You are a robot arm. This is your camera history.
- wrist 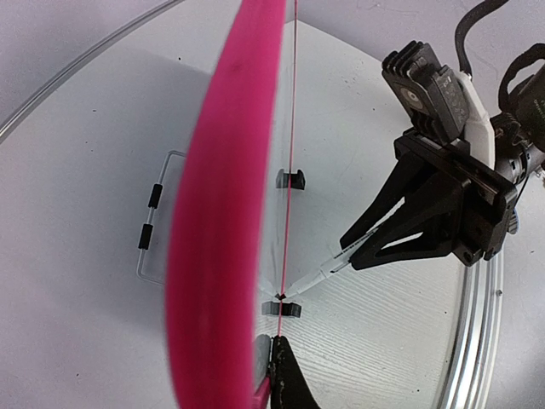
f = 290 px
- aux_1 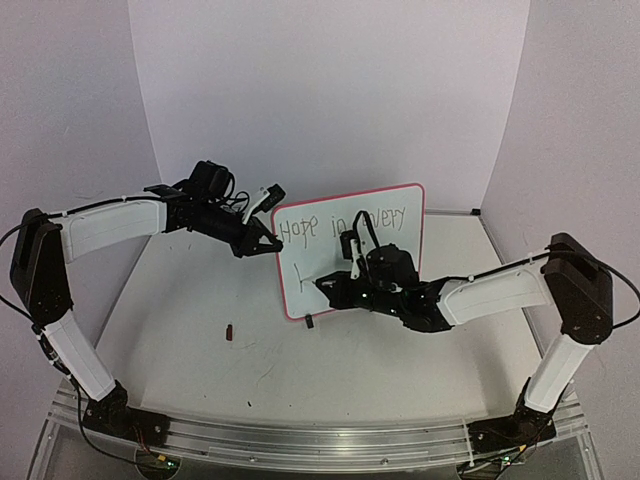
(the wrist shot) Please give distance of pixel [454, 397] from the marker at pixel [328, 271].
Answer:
32 centimetres
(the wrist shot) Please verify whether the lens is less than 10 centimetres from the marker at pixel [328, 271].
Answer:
no
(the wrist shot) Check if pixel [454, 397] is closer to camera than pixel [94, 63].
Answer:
yes
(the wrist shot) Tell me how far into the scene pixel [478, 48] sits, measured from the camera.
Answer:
46 centimetres
